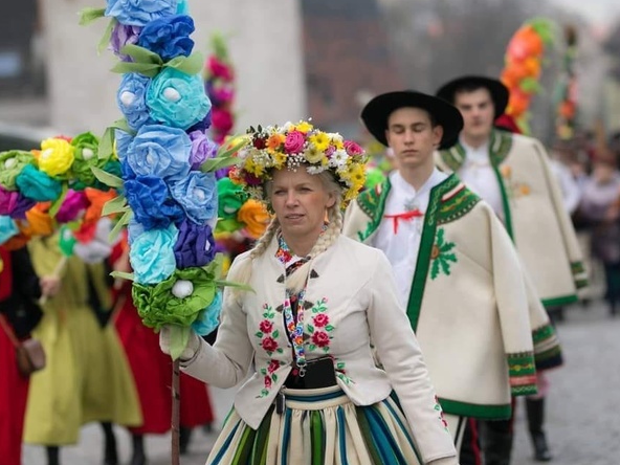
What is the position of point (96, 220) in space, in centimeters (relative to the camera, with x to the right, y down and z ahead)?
(-117, -7, 1538)

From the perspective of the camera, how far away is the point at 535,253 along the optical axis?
16.5 m

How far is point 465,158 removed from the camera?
630 inches

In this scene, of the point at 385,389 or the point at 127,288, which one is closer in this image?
the point at 385,389

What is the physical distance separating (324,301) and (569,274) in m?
7.48

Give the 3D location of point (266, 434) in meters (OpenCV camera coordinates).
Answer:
(-0.15, 0.68, 9.36)

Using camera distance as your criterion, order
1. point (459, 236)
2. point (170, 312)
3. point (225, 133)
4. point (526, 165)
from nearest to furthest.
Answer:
point (170, 312) < point (459, 236) < point (526, 165) < point (225, 133)

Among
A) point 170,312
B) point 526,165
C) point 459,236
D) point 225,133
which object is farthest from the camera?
point 225,133

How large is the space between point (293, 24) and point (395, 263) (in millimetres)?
35223

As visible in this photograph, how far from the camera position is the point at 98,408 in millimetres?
18049

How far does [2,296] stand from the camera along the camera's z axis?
600 inches

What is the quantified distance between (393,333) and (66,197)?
4.36 m

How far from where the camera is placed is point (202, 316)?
9.11 m

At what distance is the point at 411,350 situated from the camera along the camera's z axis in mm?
9391

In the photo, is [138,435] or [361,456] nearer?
[361,456]

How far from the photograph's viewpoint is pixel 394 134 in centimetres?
1273

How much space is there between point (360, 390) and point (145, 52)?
134 centimetres

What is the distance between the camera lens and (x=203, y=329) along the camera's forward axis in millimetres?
9130

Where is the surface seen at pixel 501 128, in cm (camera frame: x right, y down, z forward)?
(123, -67, 1797)

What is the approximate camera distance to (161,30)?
9.33 meters

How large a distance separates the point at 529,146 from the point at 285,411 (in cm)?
750

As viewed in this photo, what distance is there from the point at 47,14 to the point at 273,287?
37.2m

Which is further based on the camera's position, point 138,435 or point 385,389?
point 138,435
